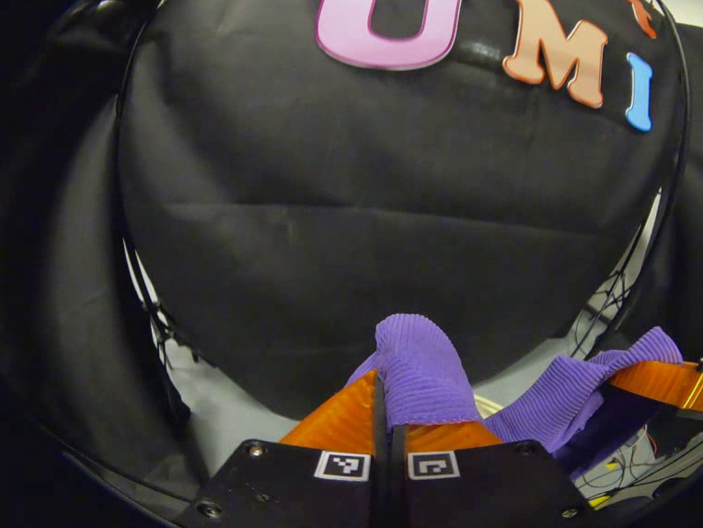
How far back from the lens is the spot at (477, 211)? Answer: 499 mm
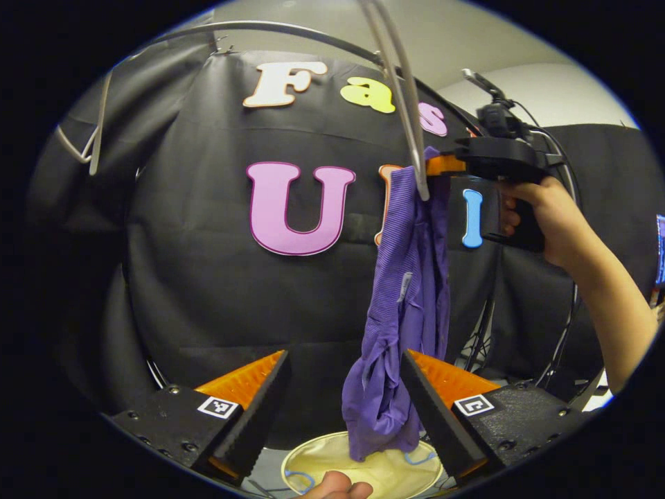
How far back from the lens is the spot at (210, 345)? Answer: 446 mm
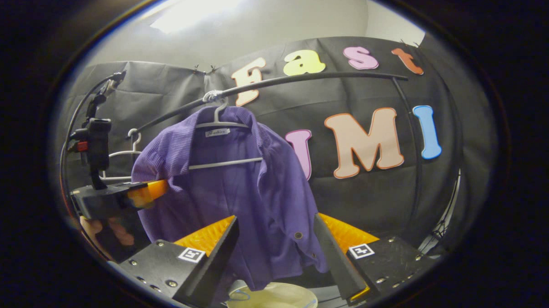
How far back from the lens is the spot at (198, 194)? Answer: 263 mm
